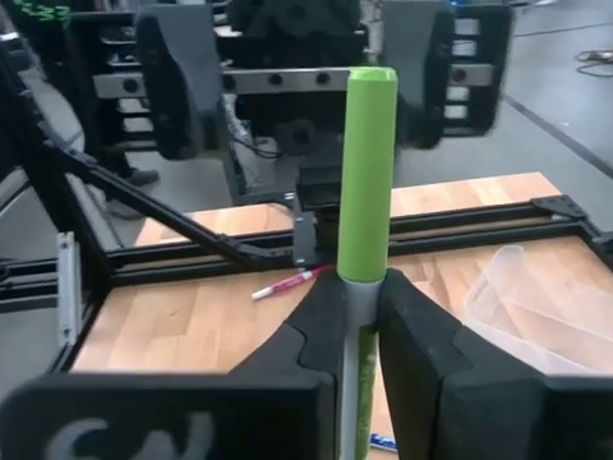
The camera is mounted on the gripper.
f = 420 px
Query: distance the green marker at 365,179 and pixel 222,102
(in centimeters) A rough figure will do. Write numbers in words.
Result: Eleven centimetres
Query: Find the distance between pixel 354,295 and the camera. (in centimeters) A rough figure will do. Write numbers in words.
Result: Ten centimetres
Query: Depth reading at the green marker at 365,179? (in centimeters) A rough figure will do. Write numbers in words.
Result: Nine centimetres
